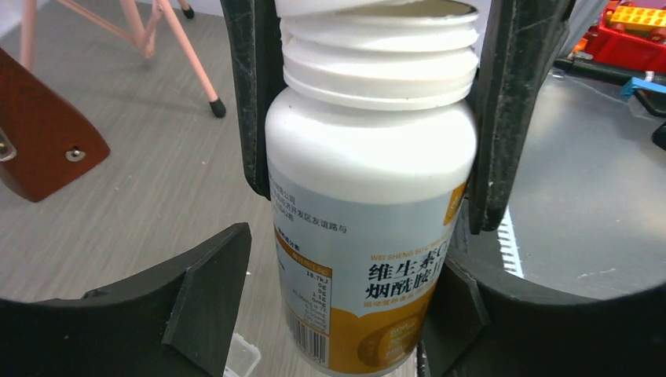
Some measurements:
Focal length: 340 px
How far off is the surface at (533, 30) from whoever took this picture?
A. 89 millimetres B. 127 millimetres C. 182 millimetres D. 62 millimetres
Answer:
D. 62 millimetres
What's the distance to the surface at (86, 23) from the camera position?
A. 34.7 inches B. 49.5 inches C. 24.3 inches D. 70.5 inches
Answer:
C. 24.3 inches
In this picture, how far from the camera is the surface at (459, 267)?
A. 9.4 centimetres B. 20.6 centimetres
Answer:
A. 9.4 centimetres
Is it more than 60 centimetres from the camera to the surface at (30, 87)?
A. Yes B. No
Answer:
B. No
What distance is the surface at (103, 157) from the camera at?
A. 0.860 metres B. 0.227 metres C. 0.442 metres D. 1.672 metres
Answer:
C. 0.442 metres
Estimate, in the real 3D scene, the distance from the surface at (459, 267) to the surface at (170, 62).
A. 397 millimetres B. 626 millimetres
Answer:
B. 626 millimetres
